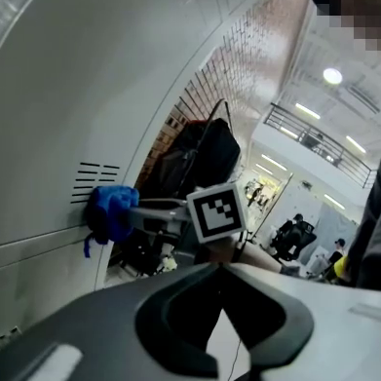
For this image, determine the depth of the white locker door at pixel (97, 94). (Unit: cm) Digits only.
13.7

Work out how far the spot at (149, 122) is from the camera's viewpoint. (Unit: cm) Digits only.
22.9

what is distance between the spot at (276, 212) and the white locker door at pixel (97, 94)
(Unit: cm) Digits only.
340.4

How much extra distance from the camera does the spot at (238, 151) have compared with the spot at (181, 63), in cm? Digits only.
83.6

Depth-wise, how much farther is the spot at (276, 212) than the spot at (188, 161), in cm? Digits only.
207.1

Please tell me whether the spot at (337, 215) or the spot at (100, 253) is farther from the camera.
spot at (337, 215)

